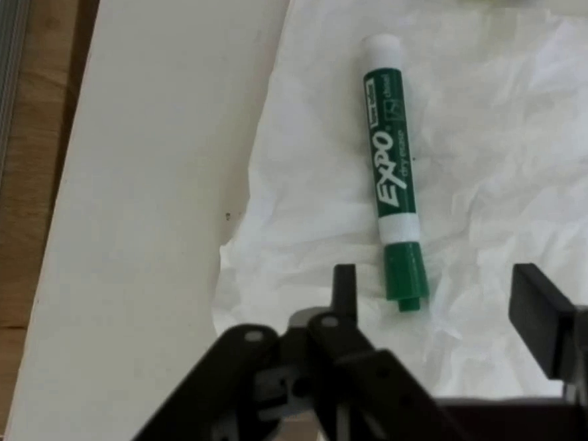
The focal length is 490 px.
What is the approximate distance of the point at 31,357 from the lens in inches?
9.06

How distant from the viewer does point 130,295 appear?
226 millimetres

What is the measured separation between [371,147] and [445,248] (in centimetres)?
5.2

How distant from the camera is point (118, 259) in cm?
23.0

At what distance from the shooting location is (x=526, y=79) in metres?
0.205

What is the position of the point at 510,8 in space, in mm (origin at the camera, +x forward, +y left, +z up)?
(213, -98, 96)

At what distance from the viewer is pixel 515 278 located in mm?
157

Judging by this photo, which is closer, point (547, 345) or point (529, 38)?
point (547, 345)

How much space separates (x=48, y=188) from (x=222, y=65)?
0.334m

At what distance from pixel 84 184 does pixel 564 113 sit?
0.219 m

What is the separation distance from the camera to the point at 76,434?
221mm

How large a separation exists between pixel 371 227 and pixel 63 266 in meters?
0.141

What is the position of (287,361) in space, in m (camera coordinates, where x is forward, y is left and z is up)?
(0.117, 0.001, -0.034)

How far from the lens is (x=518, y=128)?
202 millimetres

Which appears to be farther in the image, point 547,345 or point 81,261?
point 81,261

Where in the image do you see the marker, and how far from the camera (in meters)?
(392,146), 0.195 meters

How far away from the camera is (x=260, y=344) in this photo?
4.49 inches
